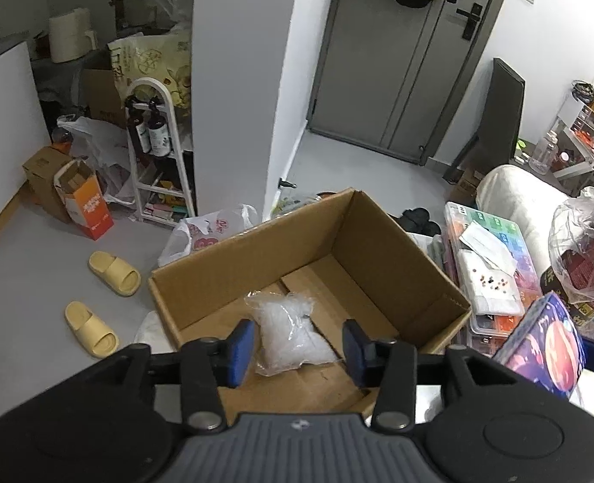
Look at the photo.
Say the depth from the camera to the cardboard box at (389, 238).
Its depth is about 279 mm.
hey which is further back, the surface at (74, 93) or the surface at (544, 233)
The surface at (74, 93), by depth.
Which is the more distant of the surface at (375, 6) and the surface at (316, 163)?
The surface at (316, 163).
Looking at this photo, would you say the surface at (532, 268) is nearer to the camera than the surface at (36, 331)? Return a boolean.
true
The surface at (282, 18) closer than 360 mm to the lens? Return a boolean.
false
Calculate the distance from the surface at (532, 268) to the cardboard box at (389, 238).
Roughly 229 mm in a straight line.
